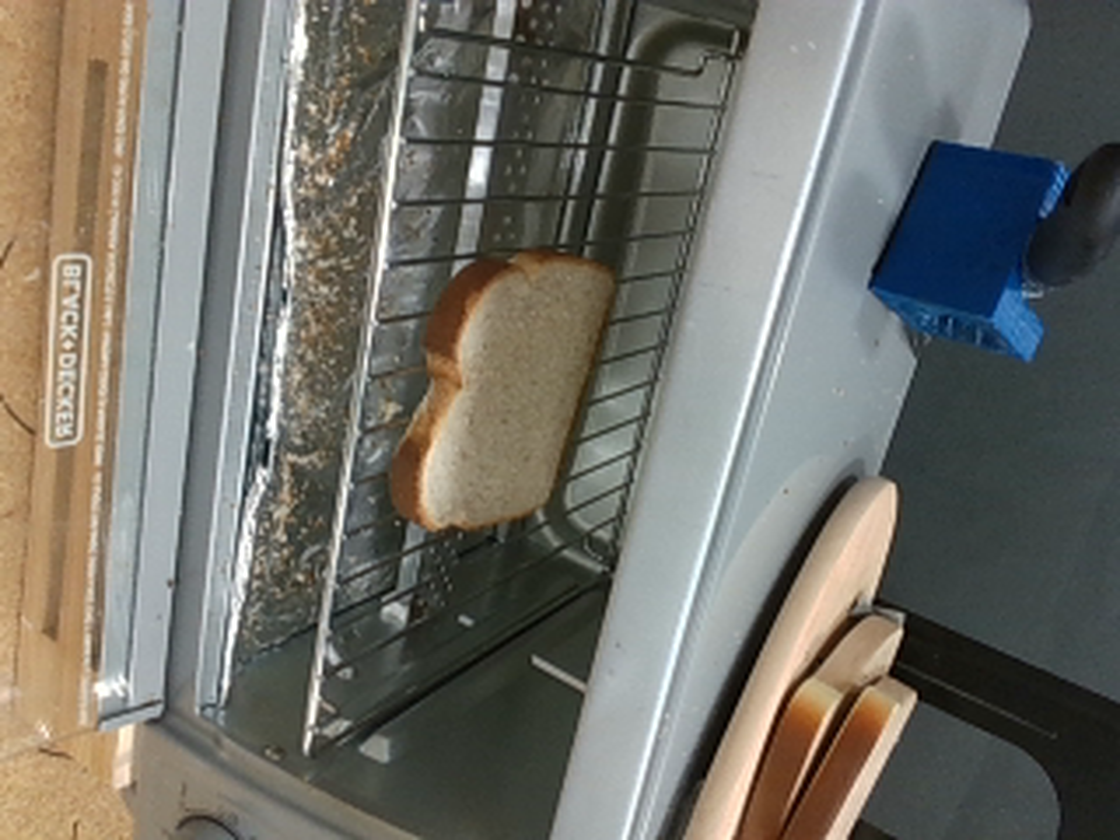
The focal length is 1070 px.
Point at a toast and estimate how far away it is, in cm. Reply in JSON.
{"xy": [491, 386], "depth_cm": 35.9}
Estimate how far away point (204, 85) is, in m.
0.312
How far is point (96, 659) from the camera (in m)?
0.366
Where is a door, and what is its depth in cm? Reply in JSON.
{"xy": [127, 386], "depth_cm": 33.4}
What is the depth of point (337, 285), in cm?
39.1
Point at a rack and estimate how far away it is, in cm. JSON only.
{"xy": [596, 211], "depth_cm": 48.6}
